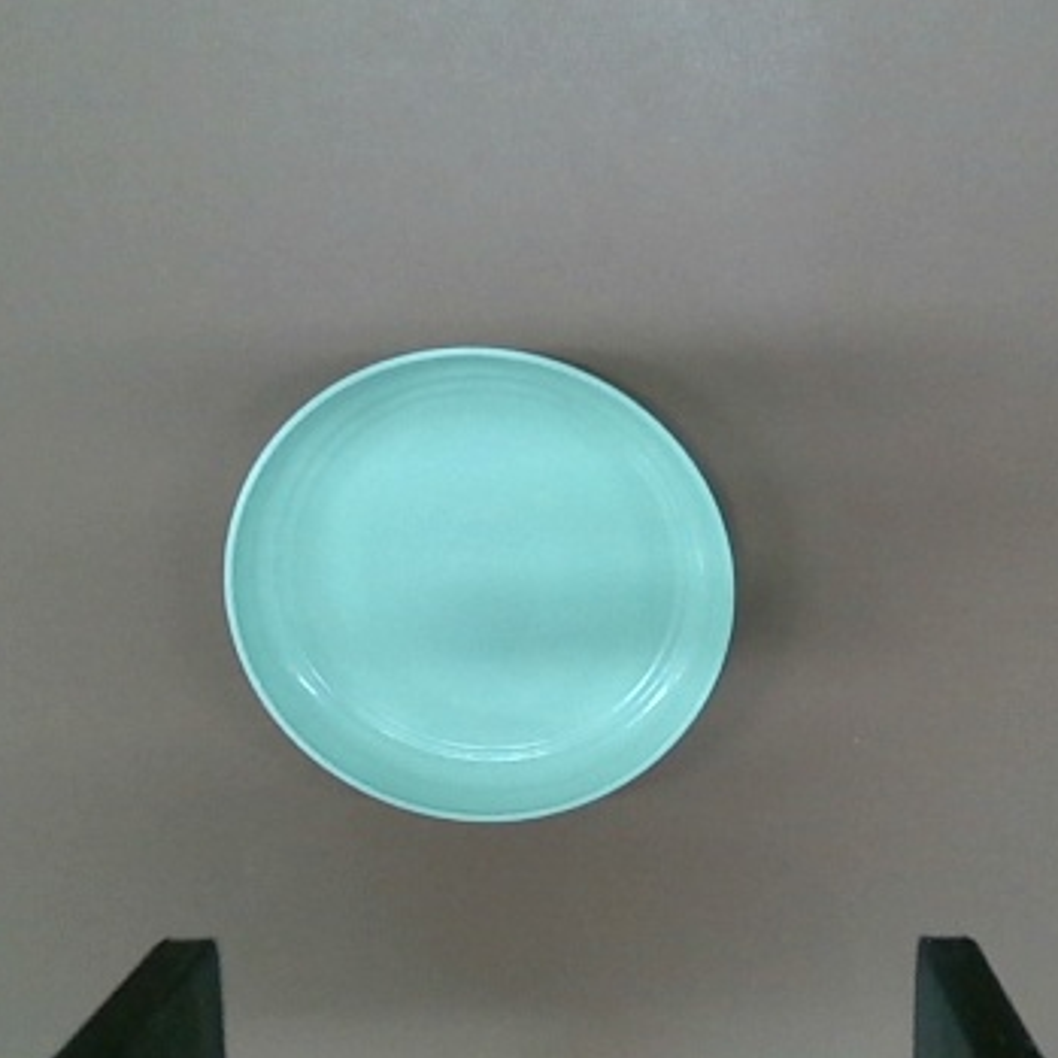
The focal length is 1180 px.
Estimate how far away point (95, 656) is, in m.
0.489
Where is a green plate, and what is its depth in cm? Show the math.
Position in the image: (477, 553)
Endpoints: (225, 585), (732, 585)
Apparent span = 732 - 225 = 507 px
Actual span ≈ 19.6 cm
Depth = focal length × actual span / apparent span = 1180 × 19.6 / 507 = 45.6 cm
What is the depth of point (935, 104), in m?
0.431
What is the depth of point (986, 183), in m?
0.441
